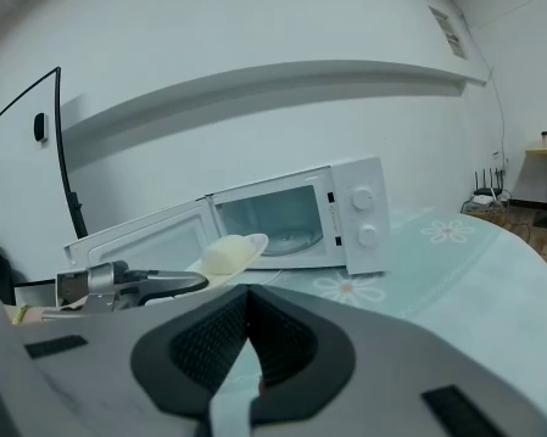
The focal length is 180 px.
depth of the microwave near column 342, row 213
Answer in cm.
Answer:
37.1
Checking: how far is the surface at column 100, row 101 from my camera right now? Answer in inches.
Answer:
19.5
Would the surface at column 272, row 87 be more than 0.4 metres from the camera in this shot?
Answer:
Yes
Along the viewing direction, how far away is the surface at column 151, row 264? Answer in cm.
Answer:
35.6
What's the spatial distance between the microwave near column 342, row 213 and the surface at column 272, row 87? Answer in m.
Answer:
0.811
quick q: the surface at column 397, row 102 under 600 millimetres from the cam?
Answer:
No
